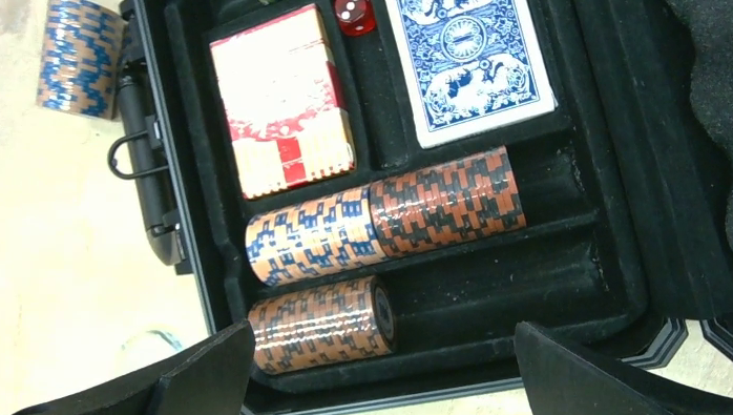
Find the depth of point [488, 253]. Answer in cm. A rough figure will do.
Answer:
Point [488, 253] sits about 23 cm away.
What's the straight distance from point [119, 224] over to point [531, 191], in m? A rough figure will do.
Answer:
Best guess: 0.27 m.
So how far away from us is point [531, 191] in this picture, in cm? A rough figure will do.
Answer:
23 cm or so.
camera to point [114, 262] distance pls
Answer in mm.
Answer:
Maybe 317 mm.
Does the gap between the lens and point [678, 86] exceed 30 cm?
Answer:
No.
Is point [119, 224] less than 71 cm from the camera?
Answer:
Yes.
